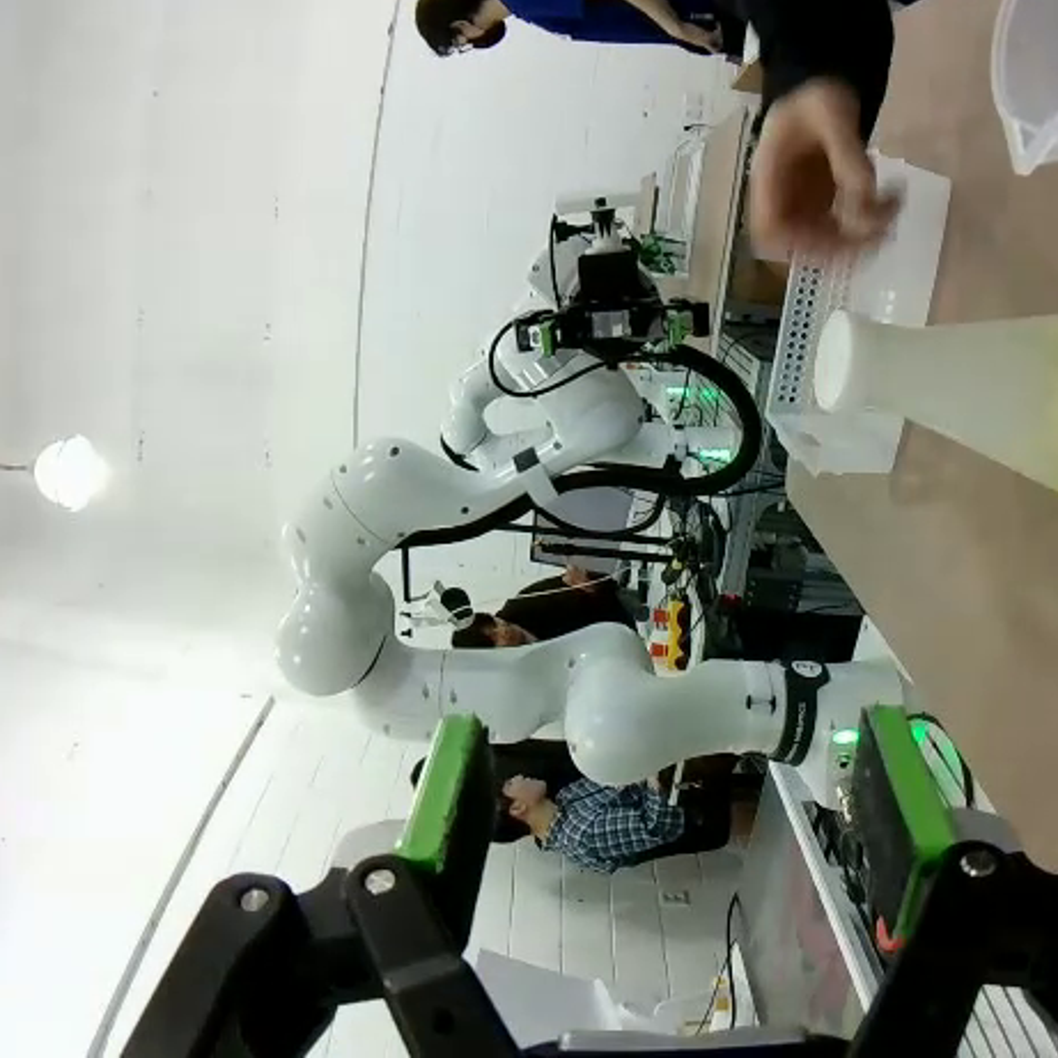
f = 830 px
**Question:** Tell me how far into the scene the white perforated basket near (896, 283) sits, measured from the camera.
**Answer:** I'd say 66.0cm.

